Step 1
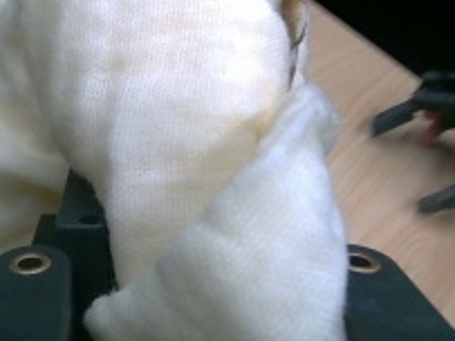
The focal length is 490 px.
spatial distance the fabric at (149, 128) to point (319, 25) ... 22.2 in
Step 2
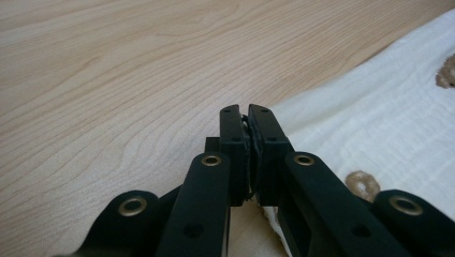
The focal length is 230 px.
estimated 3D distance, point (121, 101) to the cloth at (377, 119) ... 6.5 in
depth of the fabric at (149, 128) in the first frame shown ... 3.2 in
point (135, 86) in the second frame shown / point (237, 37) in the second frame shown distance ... 3.4 in
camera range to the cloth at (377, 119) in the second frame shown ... 6.0 in
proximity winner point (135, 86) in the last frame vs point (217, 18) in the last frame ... point (135, 86) in the last frame
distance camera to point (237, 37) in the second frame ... 7.1 in
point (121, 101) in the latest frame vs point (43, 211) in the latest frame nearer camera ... point (43, 211) in the latest frame
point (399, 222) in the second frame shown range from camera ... 2.1 in
